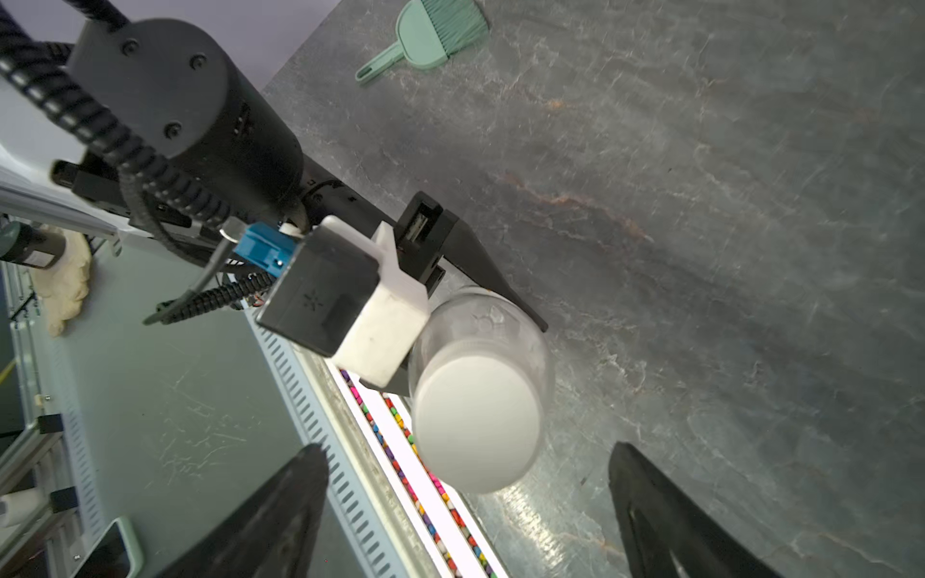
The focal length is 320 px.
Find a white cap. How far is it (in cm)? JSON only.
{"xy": [477, 414], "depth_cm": 9.2}
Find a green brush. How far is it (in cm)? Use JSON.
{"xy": [438, 27], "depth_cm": 44.4}
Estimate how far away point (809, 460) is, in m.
0.255
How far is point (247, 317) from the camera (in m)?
0.452
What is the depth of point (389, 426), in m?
0.365
